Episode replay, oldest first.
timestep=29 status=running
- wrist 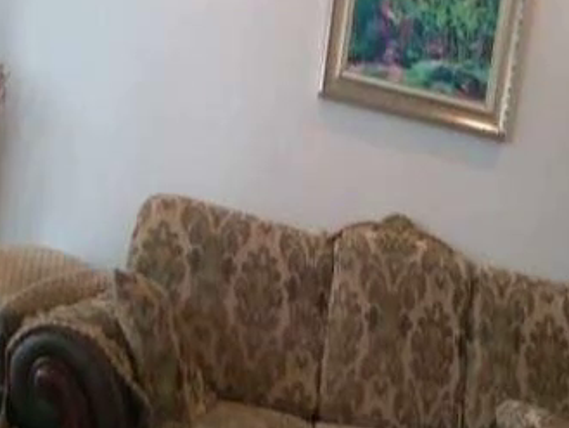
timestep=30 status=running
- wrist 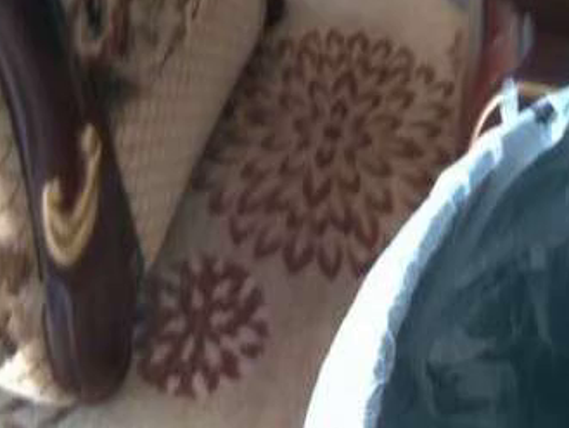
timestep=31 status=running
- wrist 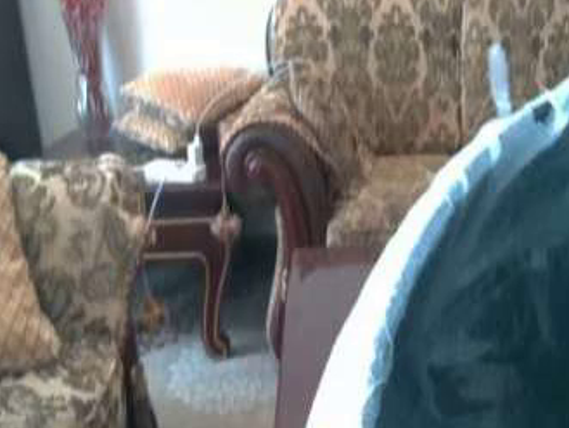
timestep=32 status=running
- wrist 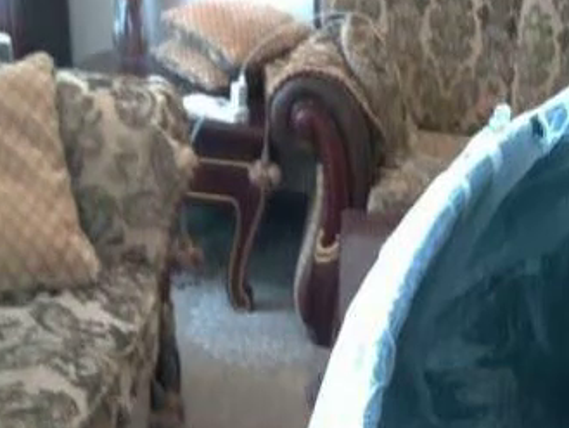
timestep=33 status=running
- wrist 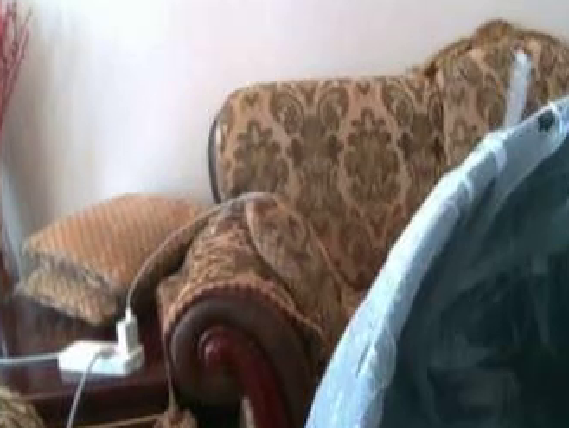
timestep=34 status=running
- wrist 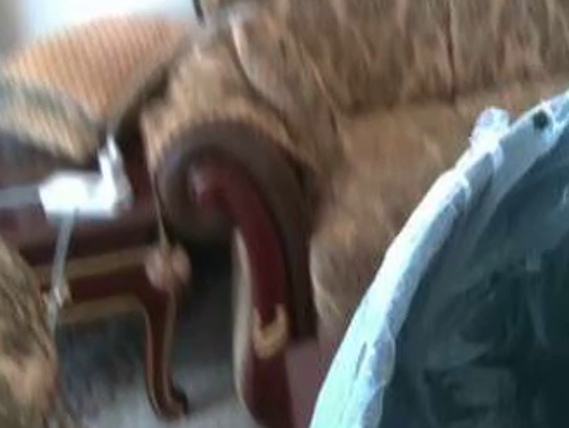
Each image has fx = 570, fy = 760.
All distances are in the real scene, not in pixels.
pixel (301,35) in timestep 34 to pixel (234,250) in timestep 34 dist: 0.61 metres
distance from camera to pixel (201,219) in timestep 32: 2.07 metres
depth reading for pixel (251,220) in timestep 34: 1.22 metres
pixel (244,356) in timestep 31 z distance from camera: 1.97 metres
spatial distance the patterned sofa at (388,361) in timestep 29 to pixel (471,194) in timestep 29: 0.71 metres
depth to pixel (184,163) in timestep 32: 1.20 metres
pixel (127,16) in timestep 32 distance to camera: 2.34 metres
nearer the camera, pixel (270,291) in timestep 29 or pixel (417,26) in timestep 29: pixel (270,291) in timestep 29
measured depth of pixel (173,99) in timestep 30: 0.87 metres
